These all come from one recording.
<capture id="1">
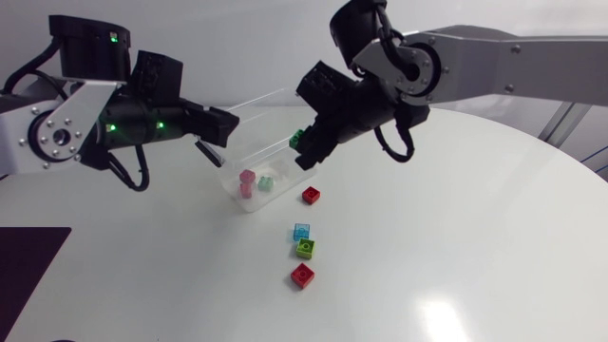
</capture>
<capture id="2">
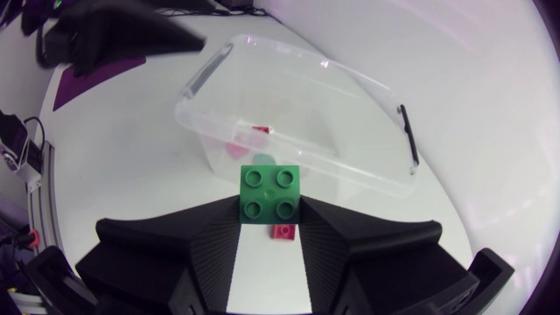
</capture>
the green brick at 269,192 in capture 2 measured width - 1.2 in
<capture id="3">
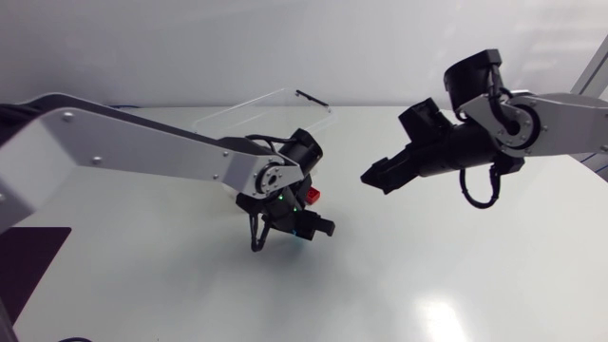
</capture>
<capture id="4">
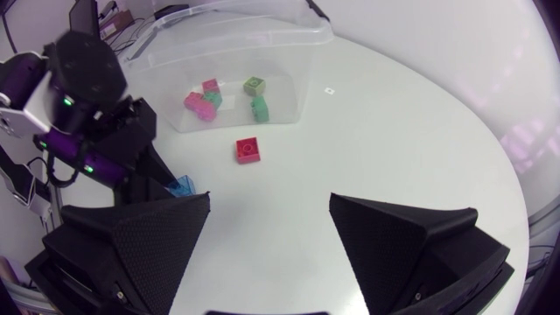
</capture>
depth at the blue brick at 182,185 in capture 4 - 9.9 in
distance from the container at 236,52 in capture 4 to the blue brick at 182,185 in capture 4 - 7.3 in
